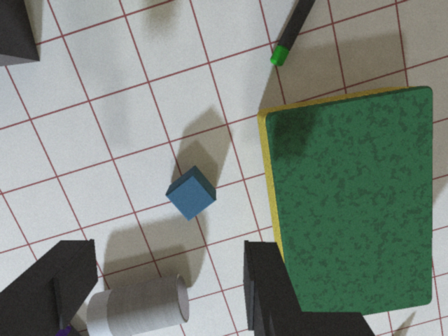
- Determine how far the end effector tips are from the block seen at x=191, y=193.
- Around 0.039 metres.
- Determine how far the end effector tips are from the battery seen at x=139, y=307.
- Around 0.059 metres.
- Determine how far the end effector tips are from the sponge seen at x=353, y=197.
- Around 0.085 metres.
